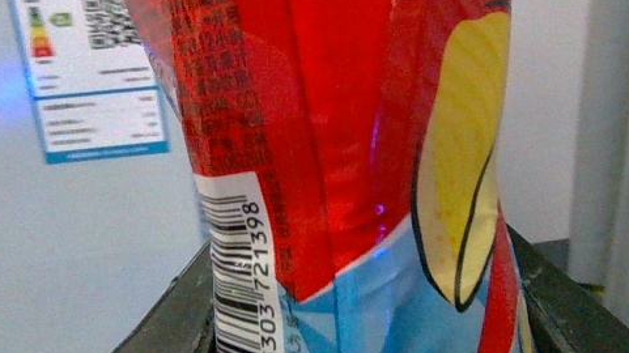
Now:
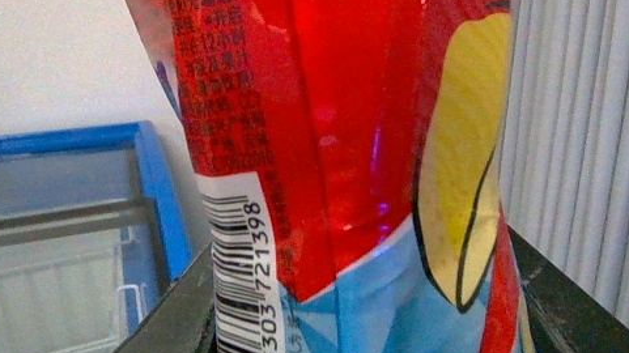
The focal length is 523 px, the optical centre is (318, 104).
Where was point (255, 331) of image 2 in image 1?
moved
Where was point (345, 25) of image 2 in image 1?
moved
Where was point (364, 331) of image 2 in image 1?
moved
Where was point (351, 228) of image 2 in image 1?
moved
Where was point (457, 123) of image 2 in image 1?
moved
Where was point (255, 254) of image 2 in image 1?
moved
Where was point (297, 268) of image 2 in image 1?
moved
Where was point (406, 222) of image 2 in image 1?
moved
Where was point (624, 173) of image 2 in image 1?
out of view
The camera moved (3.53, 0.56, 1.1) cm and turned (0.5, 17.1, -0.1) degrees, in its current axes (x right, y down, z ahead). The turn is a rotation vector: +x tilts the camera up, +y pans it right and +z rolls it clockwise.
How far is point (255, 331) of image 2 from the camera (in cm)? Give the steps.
Match in image 1: it moved, so can't triangulate
Estimated depth ≈ 6.7 cm
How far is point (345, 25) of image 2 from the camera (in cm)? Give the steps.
Match in image 1: it moved, so can't triangulate
Estimated depth ≈ 6.0 cm
